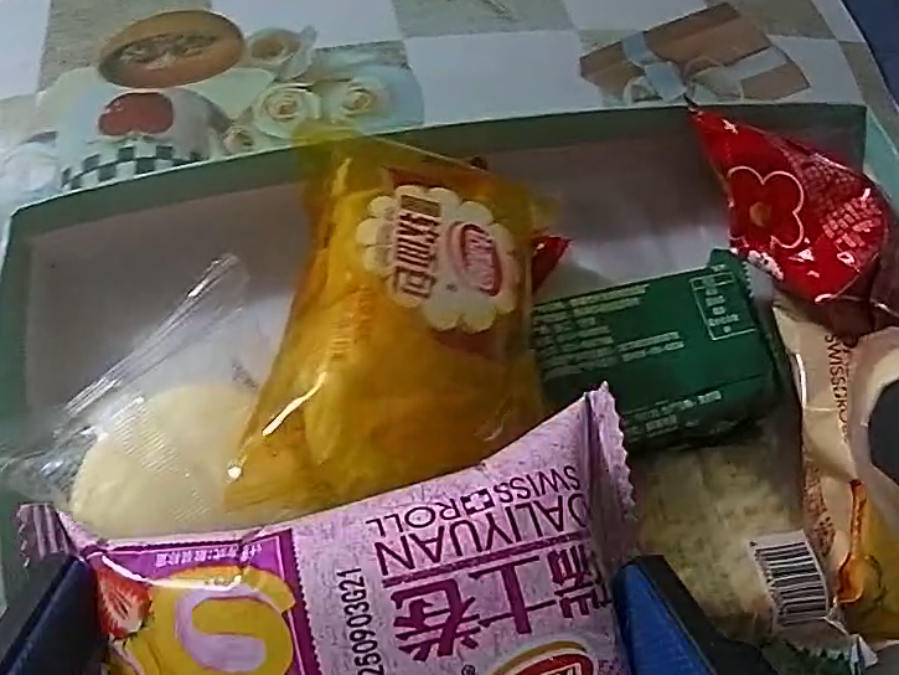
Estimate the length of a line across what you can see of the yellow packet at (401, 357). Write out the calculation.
True size: about 5.3 cm
Edge pixels: (285, 325), (542, 397)
Size in pixels = sqrt((542 - 285)^2 + (397 - 325)^2) = 267 px
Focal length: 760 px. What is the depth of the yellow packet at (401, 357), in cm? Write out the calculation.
Depth = focal length * true size / size in pixels = 760 * 5.3 / 267 = 15.1 cm
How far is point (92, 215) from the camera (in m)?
0.202
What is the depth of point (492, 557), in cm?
10.2
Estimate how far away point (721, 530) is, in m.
0.158
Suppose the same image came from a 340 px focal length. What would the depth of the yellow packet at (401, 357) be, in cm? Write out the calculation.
Depth = focal length * true size / size in pixels = 340 * 5.3 / 267 = 6.7 cm
